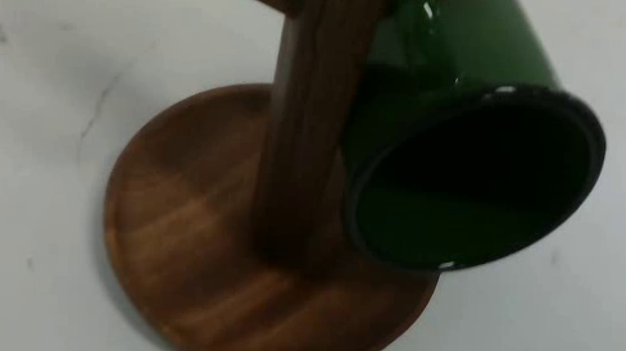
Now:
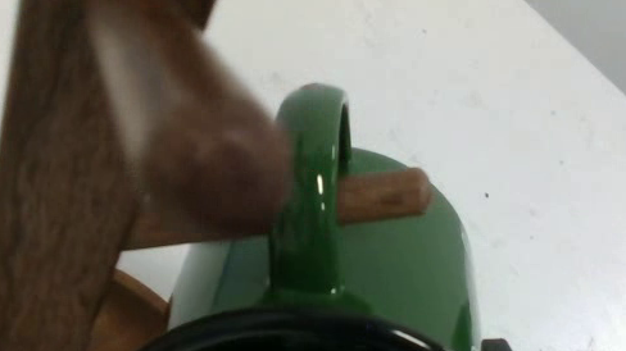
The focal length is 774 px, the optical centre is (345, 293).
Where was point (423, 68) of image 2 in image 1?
out of view
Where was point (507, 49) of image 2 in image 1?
out of view
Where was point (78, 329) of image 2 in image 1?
[351, 86]
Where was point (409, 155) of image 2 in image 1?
out of view
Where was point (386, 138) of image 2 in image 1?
out of view
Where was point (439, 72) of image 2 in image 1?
out of view
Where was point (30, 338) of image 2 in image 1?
[320, 100]
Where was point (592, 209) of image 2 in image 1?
out of view
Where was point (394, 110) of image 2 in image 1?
out of view
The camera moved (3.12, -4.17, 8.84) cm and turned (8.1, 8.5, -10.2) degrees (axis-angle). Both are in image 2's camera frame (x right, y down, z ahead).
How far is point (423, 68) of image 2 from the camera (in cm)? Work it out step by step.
In image 1: out of view, so can't triangulate
Depth ≈ 45.3 cm
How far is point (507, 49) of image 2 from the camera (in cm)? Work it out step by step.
In image 1: out of view, so can't triangulate
Depth ≈ 50.6 cm
